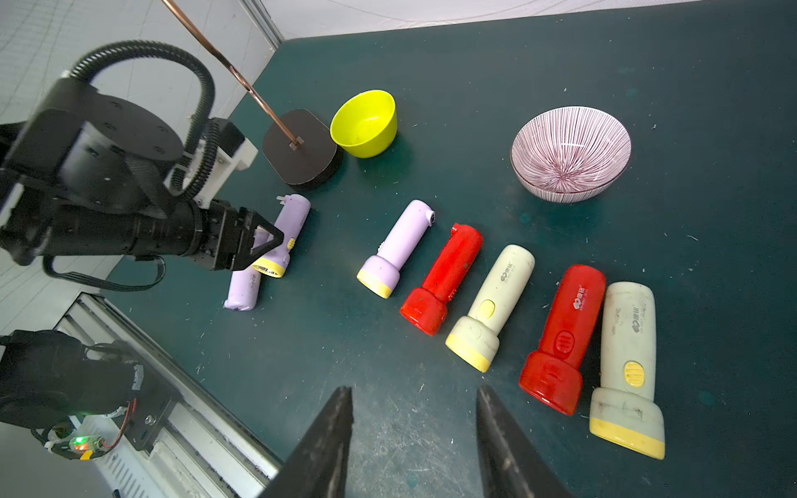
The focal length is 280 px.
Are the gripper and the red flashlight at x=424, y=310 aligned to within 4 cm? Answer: no
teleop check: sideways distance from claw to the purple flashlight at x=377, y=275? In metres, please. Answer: left by 0.037 m
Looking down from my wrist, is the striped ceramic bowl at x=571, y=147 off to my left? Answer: no
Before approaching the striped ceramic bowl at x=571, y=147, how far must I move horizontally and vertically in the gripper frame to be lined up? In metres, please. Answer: right by 0.194 m, then up by 0.033 m
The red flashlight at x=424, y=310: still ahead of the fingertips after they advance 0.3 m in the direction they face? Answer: no
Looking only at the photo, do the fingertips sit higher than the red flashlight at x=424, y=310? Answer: no
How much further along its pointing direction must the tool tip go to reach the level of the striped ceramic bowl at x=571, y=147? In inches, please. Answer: roughly 11.4 in
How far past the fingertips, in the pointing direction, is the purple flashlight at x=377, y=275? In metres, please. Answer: roughly 0.208 m
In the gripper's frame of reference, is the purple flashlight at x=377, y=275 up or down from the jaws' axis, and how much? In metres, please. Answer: down by 0.086 m
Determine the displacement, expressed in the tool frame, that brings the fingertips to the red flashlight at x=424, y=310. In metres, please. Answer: right by 0.015 m, then down by 0.098 m, then forward by 0.166 m
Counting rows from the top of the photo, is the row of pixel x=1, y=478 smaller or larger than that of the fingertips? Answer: larger
